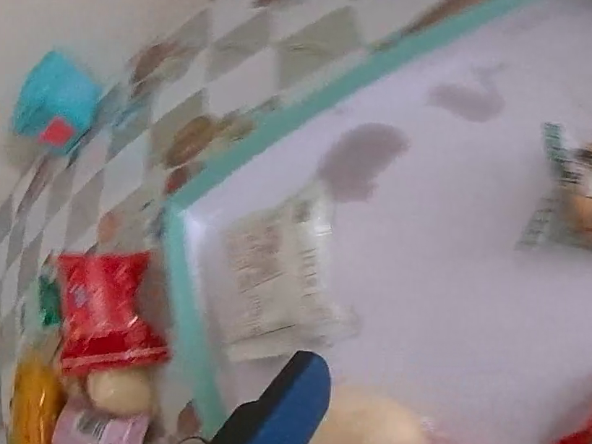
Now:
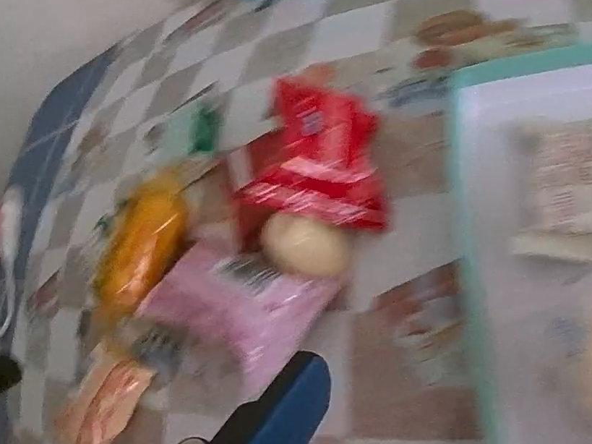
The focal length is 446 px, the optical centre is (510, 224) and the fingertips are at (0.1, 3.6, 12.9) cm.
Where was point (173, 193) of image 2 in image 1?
[39, 369]
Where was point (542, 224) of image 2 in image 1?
[242, 332]
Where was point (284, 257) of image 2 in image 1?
[105, 407]
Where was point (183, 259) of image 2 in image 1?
[58, 422]
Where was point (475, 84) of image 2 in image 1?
[190, 205]
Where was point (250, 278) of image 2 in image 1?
[93, 429]
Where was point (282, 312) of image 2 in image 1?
out of view
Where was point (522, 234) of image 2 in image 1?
[234, 344]
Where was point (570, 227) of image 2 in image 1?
[260, 329]
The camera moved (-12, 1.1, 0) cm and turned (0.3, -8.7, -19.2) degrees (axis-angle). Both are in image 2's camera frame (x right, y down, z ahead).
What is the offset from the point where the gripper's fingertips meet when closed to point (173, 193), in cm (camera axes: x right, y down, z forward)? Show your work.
Match in image 1: (39, 369)
Lens distortion: too large to triangulate
Depth ≈ 21.8 cm
Right of the camera ≈ -20.9 cm
Down from the camera ≈ -2.0 cm
Offset = (right, down, depth) − fingertips = (-20.9, -2.0, 21.8) − (0.1, 3.6, 12.9) = (-21.0, -5.6, 8.9) cm
If I closed now, would that point be between the fingertips? no
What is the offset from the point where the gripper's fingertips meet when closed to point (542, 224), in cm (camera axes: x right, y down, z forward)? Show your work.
Match in image 1: (242, 332)
Lens distortion: too large to triangulate
Depth ≈ 19.2 cm
Right of the camera = (x − centre x) × depth / focal length = (542 − 510) × 19.2 / 446 = 1.4 cm
Down from the camera = (y − centre y) × depth / focal length = (224 − 224) × 19.2 / 446 = 0.0 cm
Offset = (right, down, depth) − fingertips = (1.4, 0.0, 19.2) − (0.1, 3.6, 12.9) = (1.3, -3.6, 6.3) cm
If I closed now, would that point be between the fingertips? no
